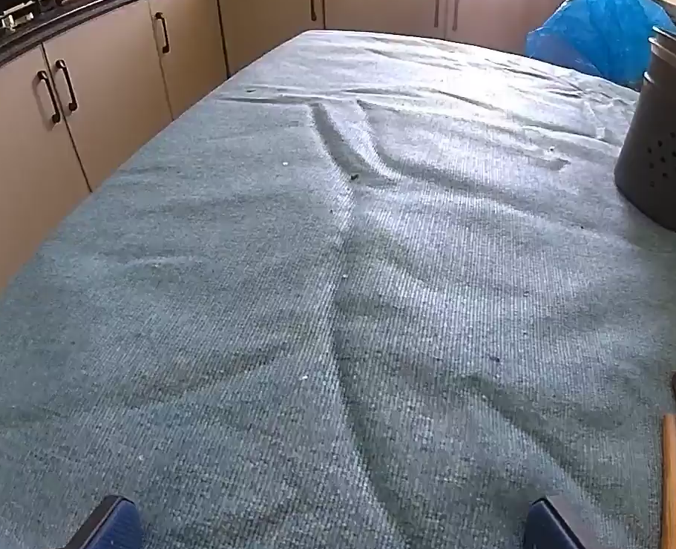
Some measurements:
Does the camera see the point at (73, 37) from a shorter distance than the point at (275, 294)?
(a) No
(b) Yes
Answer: a
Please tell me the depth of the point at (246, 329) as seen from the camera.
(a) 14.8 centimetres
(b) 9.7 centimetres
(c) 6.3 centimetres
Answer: a
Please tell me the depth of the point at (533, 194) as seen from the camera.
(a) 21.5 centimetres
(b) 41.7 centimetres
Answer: a
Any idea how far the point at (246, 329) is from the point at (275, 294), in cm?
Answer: 1.8 centimetres
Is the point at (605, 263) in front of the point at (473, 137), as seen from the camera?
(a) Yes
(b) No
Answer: a
